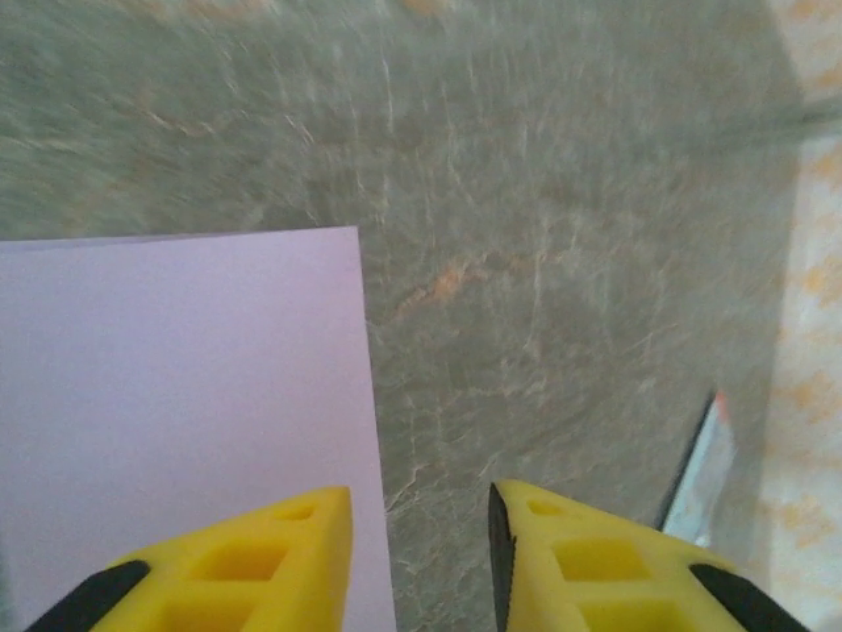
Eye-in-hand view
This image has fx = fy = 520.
How far sideways must you move the gripper to be aligned with the lilac paper at column 186, row 378 (millimetres)? Answer: left 62 mm
Is the lilac paper at column 186, row 378 beyond where the jaws end up after a 29 mm advance along their pointing direction? True or false? Answer: true
